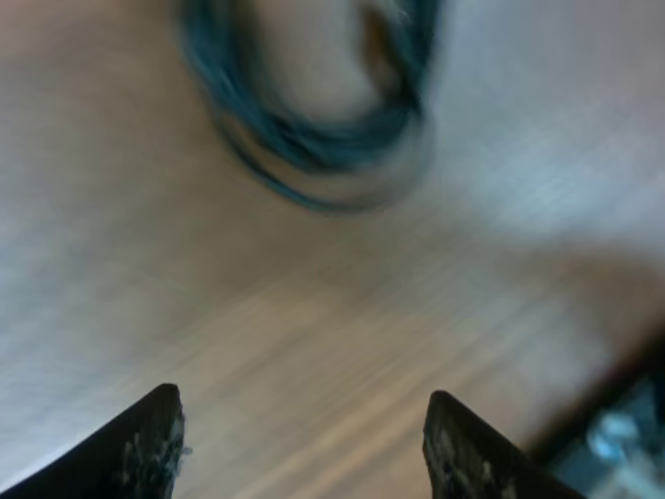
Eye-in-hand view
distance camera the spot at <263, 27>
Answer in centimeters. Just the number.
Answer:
17.8
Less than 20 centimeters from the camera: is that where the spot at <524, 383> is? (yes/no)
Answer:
no
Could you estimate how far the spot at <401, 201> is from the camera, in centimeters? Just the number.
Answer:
22.7
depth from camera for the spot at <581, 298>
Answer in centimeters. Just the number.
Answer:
30.9
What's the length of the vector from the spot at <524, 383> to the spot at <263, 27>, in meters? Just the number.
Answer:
0.270
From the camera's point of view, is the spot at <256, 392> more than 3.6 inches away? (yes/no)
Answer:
yes
